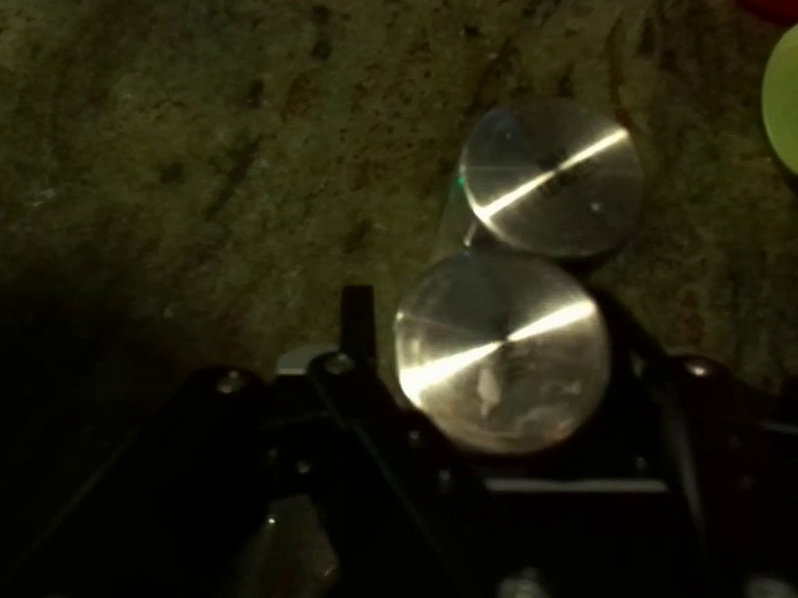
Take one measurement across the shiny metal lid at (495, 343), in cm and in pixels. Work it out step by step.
Real size ~ 4.2 cm
Edges: (424, 277), (582, 423)
Size in pixels = sqrt((582 - 424)**2 + (423 - 277)**2) = 215 px
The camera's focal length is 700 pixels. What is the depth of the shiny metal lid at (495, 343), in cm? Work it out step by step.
Depth = focal length * real size / size in pixels = 700 * 4.2 / 215 = 13.7 cm
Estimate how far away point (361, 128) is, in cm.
27.0
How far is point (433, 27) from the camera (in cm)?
29.1
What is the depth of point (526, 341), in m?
0.137
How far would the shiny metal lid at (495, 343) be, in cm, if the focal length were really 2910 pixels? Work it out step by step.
Depth = focal length * real size / size in pixels = 2910 * 4.2 / 215 = 56.8 cm
